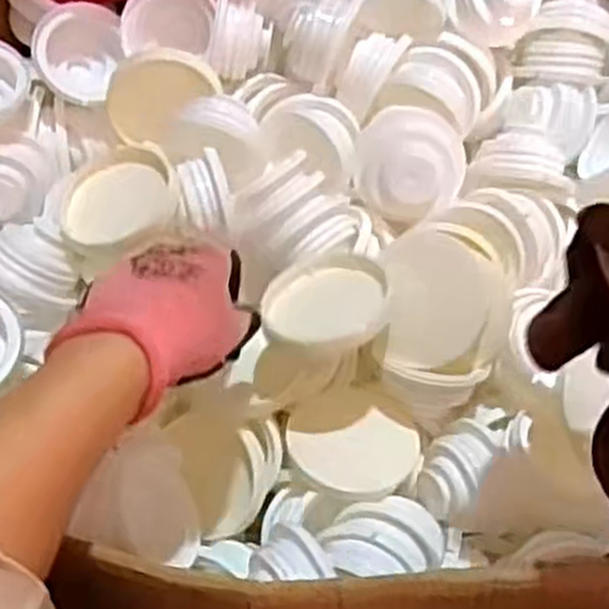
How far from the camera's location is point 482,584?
0.430m

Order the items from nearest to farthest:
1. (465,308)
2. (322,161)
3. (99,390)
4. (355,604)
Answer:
1. (99,390)
2. (355,604)
3. (465,308)
4. (322,161)

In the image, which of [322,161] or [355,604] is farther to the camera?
[322,161]

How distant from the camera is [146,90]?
627 millimetres

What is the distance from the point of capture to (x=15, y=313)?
53.8 cm

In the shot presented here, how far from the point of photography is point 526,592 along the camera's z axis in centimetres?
43.3

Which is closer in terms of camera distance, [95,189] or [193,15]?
[95,189]

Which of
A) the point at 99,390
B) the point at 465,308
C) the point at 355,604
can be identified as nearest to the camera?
the point at 99,390

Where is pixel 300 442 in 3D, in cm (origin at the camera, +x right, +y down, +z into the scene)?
(-0.3, 8.5, 55.9)

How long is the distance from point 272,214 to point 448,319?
134 mm

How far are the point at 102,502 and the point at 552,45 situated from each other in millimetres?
448

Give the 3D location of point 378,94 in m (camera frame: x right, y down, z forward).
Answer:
(0.051, -0.146, 0.626)

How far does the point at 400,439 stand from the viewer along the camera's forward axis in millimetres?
564

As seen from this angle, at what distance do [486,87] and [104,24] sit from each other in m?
0.284

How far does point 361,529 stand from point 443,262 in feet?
0.543

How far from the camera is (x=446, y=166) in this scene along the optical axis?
581 mm

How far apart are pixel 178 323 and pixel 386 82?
27.7 centimetres

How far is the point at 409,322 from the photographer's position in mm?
556

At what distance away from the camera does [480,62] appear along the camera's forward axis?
0.647 metres

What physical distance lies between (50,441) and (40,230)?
256mm

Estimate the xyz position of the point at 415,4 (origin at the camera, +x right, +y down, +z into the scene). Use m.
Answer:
(0.078, -0.211, 0.633)

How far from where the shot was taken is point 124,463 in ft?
1.735
